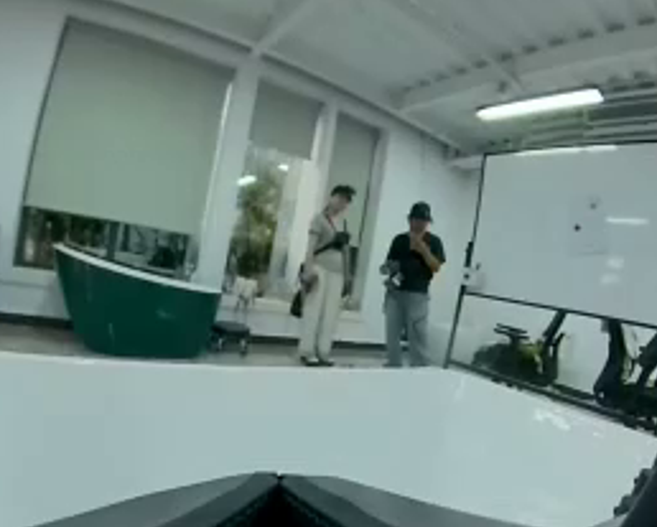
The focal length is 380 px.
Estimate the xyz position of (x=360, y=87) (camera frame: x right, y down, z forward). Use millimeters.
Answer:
(355, -1809, 3832)

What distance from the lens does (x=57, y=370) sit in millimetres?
516

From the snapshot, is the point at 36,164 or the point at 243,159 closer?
the point at 36,164

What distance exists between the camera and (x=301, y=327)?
325.8 cm

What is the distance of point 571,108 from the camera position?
3542 mm

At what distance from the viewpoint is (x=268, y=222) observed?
372.9 cm

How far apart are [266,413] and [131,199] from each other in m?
2.83

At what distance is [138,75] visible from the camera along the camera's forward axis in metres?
2.86

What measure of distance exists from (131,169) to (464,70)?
3.17m

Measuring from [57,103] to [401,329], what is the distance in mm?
3372

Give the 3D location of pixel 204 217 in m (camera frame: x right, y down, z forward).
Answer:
(-1.103, -0.424, 3.333)

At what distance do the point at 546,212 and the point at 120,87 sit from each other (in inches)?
126.79

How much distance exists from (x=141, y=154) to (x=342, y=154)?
2.11m

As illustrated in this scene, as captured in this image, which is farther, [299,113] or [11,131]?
[299,113]

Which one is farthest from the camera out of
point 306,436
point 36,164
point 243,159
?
point 243,159

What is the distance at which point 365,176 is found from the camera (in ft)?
14.41

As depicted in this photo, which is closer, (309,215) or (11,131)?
(11,131)

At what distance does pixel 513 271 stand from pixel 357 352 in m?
2.34

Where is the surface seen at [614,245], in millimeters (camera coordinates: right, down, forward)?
(1400, -101, 1705)

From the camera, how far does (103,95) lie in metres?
2.71

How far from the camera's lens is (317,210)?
3909mm

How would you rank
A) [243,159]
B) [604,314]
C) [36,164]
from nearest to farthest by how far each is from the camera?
[604,314] < [36,164] < [243,159]

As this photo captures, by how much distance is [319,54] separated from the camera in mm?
3516
